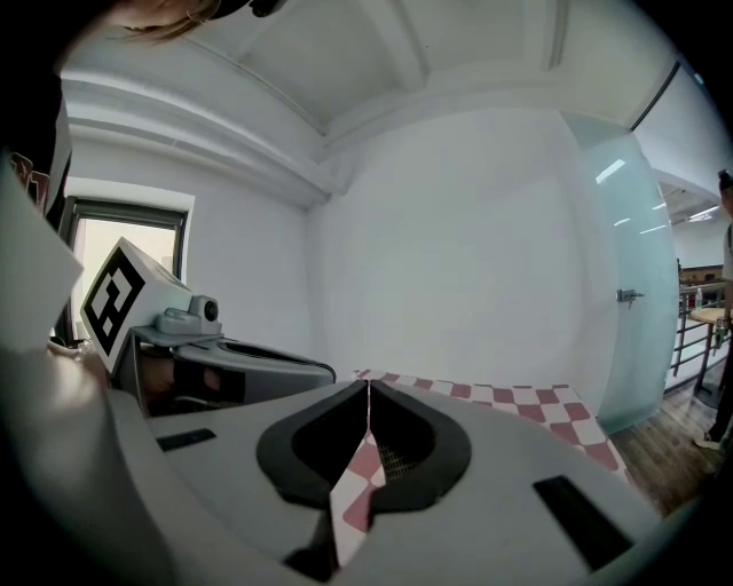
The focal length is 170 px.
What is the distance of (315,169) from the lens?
1.185 meters

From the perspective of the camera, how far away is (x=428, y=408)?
0.215 feet

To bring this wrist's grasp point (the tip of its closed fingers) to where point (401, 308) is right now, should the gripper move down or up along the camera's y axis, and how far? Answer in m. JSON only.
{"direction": "down", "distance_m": 0.064}

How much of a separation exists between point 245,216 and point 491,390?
1.779m

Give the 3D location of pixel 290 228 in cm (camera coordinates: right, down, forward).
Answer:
(-74.9, -61.7, 152.2)

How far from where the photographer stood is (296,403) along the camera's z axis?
0.220 feet

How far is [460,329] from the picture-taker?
1.052 m

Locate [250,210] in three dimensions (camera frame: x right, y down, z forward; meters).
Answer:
(-0.944, -0.661, 1.149)

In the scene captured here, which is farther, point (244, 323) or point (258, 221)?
point (258, 221)

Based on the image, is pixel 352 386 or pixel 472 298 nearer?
pixel 352 386

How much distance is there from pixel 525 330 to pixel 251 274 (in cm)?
194.3

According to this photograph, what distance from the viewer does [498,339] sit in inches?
36.72

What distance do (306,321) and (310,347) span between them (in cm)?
28.1

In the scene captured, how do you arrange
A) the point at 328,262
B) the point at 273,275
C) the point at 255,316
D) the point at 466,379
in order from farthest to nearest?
1. the point at 328,262
2. the point at 273,275
3. the point at 255,316
4. the point at 466,379

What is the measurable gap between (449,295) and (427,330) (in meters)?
0.281

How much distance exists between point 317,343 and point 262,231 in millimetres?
1162

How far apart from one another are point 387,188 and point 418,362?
4.498ft

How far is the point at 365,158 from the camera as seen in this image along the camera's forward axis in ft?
4.453

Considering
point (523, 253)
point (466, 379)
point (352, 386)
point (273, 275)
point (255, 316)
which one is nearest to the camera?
point (352, 386)

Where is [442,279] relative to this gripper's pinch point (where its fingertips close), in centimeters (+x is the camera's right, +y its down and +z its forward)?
(50.4, -13.7, 99.5)

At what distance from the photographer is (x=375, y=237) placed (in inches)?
52.30

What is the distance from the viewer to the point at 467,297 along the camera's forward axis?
1028mm

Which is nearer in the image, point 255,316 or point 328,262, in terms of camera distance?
point 255,316

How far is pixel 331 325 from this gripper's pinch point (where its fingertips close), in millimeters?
1521

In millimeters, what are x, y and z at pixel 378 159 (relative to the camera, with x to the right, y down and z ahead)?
(89, -1166, 1296)

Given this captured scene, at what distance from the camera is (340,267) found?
149.6 centimetres

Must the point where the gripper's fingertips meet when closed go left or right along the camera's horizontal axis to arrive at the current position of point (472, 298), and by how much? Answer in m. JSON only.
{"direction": "right", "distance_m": 0.677}
